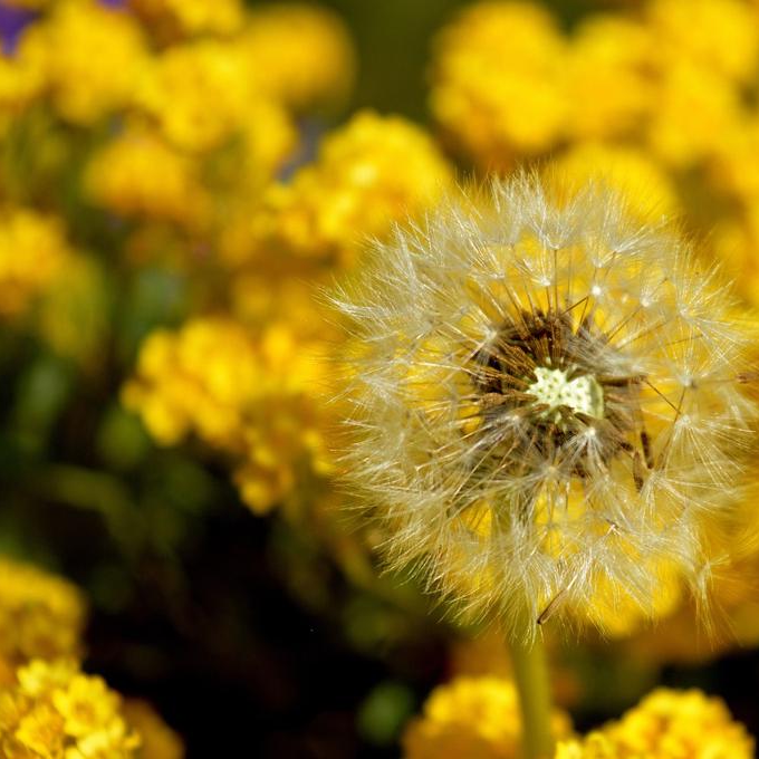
The dandelion seed at [547, 405] is how far from the camera?
Answer: 18.3 centimeters.
The brown center of dandelion at [558, 386] is how far from the camera?
Answer: 18.3 centimeters.
The yellow flower cluster at [238, 400] is how far from the camera?
Answer: 21.3 centimeters.
The spot at [450, 546] is how far from the camera?
Answer: 18.5 centimeters.
The spot at [170, 516] is how far from the camera?
Answer: 23.9 centimeters.
